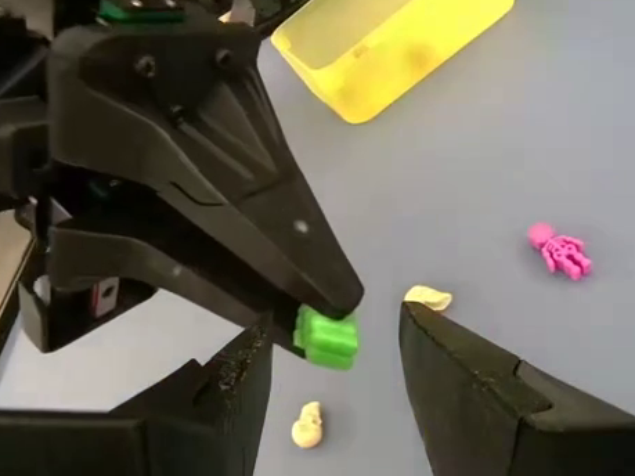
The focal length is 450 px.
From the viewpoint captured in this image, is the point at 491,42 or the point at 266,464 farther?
the point at 491,42

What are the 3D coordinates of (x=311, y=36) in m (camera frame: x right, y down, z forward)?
(-0.006, -0.194, 0.436)

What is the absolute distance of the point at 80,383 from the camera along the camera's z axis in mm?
372

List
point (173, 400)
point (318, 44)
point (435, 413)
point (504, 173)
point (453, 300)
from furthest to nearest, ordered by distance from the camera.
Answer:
point (318, 44)
point (504, 173)
point (453, 300)
point (435, 413)
point (173, 400)

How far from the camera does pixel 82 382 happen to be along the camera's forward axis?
0.37 m

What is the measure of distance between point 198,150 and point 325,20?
383mm

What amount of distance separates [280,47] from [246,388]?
400 mm

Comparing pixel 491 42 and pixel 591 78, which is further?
pixel 491 42

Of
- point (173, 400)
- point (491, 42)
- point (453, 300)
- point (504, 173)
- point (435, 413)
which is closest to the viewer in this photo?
point (173, 400)

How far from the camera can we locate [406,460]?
221 millimetres

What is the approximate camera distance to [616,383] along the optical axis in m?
0.20

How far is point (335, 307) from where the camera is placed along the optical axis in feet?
0.33

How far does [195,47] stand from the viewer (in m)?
0.10

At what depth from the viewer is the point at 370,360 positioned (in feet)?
0.85

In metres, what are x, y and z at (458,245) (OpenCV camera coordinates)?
(0.084, 0.005, 0.276)

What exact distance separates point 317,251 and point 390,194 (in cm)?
22.9

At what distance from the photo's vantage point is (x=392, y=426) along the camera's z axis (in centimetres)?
23.3

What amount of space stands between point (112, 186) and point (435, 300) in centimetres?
18.1

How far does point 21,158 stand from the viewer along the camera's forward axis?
11.3cm

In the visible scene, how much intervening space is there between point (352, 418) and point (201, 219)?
183mm

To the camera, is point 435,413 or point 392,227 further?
point 392,227

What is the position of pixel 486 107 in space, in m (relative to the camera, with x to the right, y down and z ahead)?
(0.119, -0.093, 0.329)

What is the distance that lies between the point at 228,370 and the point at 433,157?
0.28 m
